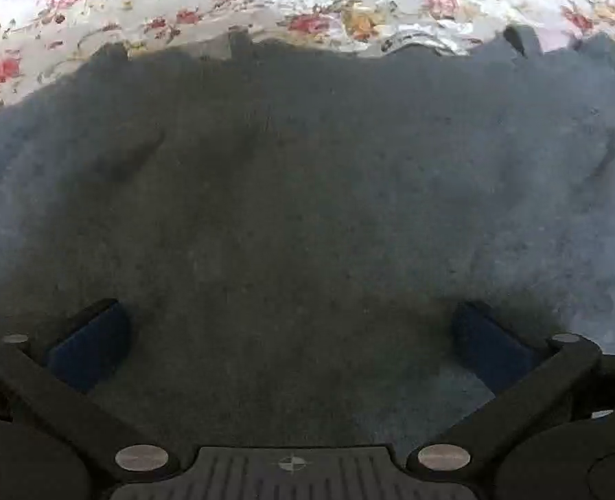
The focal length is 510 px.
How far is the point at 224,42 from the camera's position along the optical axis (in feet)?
0.77

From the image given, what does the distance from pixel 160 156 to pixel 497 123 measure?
14.2 cm

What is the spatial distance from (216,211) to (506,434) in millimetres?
116

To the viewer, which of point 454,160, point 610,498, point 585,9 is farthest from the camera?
point 585,9

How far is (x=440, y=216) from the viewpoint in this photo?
176 mm

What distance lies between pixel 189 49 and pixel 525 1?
239 millimetres

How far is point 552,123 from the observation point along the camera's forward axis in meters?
0.21

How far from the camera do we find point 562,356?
88 mm

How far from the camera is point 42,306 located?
0.14 meters

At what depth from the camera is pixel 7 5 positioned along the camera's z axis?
268 mm

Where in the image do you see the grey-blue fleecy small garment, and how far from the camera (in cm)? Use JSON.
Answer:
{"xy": [297, 199], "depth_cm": 16.9}

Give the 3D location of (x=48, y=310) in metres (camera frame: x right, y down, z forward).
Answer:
(-0.076, 0.019, 0.136)

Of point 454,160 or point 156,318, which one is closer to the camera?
point 156,318

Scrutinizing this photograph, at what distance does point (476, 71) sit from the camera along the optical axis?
0.23 metres

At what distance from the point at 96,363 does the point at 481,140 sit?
168 millimetres

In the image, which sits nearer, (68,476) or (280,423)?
(68,476)

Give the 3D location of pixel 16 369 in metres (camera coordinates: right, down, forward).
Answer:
(-0.052, 0.023, 0.081)

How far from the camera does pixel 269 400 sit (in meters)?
0.13
